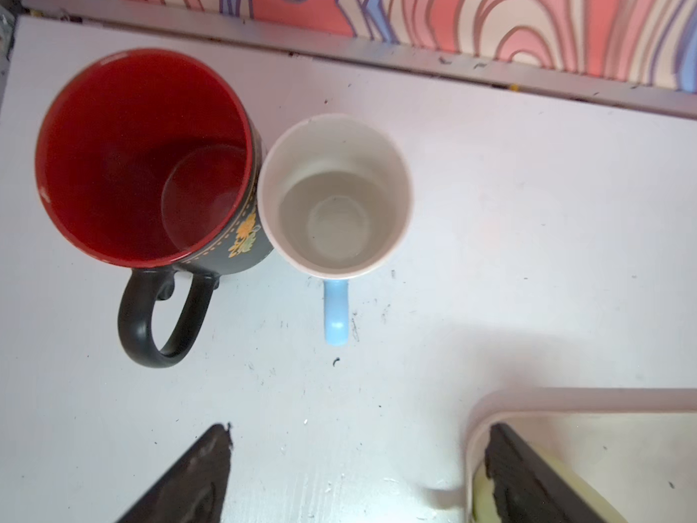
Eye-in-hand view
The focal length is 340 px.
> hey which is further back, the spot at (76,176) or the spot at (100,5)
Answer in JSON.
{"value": "spot at (100,5)"}
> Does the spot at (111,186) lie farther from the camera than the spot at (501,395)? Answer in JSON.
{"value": false}
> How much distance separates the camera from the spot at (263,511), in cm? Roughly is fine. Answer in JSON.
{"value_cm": 26}
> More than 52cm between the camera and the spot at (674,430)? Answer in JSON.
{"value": false}
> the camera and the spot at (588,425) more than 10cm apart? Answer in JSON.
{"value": true}
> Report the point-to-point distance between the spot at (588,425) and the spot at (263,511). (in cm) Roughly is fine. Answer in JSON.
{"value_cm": 27}
